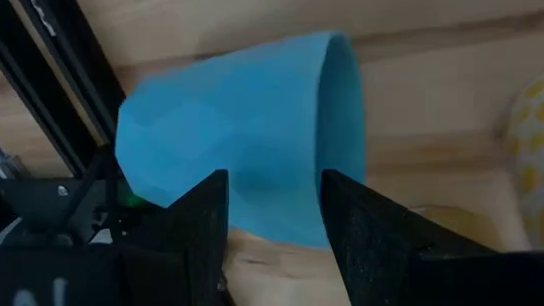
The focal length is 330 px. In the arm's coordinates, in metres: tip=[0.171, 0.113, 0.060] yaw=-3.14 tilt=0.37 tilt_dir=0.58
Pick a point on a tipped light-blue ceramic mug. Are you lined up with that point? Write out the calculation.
Tipped light-blue ceramic mug: pixel (247, 137)
Spot straight below the gripper: (279, 187)
Gap right in the image ≈ -0.014 m
Gap up in the image ≈ 0.012 m
Image right, in the arm's axes = (cos(yaw), sin(yaw)) = (cos(-3.14), sin(-3.14)) = (-1.000, -0.002)
Image up, in the arm's axes = (-sin(yaw), cos(yaw)) = (0.002, -1.000)
Move = gap right × image right + gap up × image up = -0.014 × (-1.000, -0.002) + 0.012 × (0.002, -1.000) = (0.014, -0.012) m
Goal = tip + move = (0.171, 0.113) + (0.014, -0.012) = (0.185, 0.101) m
Distance to move = √(0.014² + (-0.012)²) = 0.018 m
Lined up (within 0.02 m)? 0.018 < 0.02, so yes
